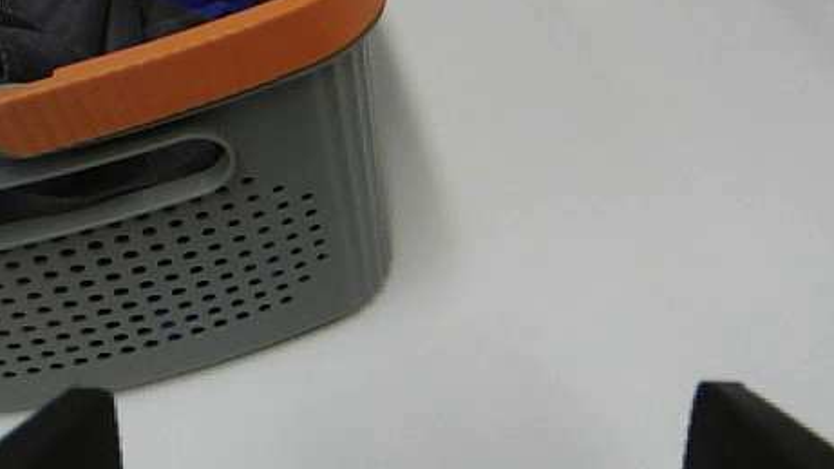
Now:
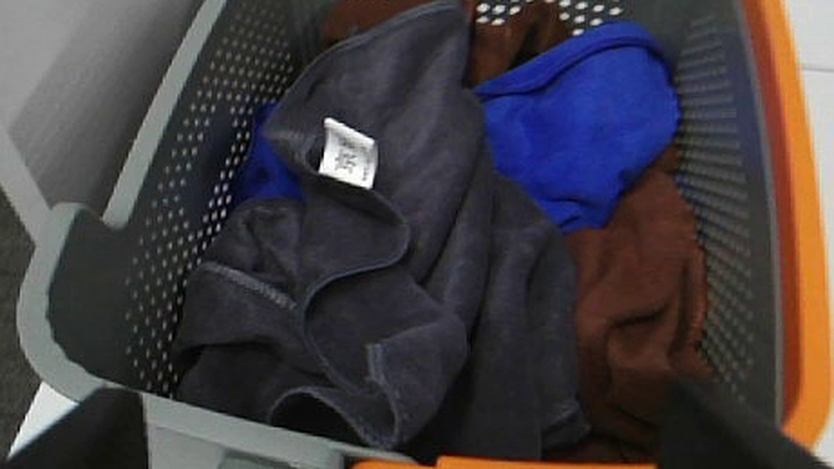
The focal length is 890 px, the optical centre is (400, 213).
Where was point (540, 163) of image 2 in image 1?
out of view
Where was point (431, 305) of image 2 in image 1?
hidden
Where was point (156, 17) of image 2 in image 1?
out of view
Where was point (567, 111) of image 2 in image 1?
out of view
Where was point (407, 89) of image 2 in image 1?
out of view
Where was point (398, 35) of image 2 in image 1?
out of view
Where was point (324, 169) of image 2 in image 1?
out of view
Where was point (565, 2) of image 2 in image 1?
out of view
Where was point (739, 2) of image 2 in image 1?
out of view
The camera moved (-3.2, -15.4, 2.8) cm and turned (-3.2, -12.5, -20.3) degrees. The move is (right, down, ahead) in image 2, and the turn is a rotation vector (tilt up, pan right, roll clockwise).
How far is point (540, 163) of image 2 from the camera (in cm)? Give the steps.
In image 1: out of view, so can't triangulate
Depth ≈ 48.9 cm
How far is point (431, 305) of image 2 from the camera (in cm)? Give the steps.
In image 1: hidden, so can't triangulate
Depth ≈ 39.6 cm
